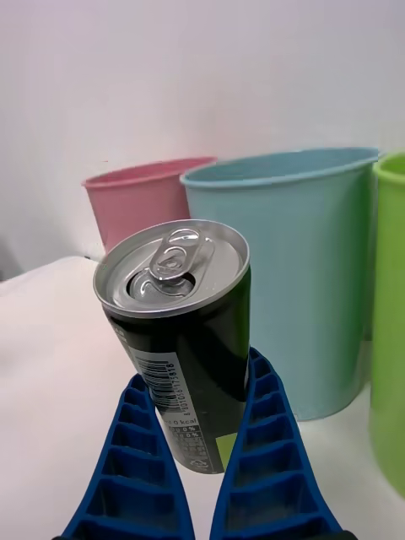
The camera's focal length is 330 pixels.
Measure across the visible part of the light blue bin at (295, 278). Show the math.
Real size: about 26.3 cm
Opposite edges: (278, 154), (308, 419)
Size in pixels = sqrt((308 - 278)^2 + (419 - 154)^2) = 267 px
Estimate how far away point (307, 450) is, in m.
0.275
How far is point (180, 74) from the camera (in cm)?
41.7
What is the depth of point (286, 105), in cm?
34.6
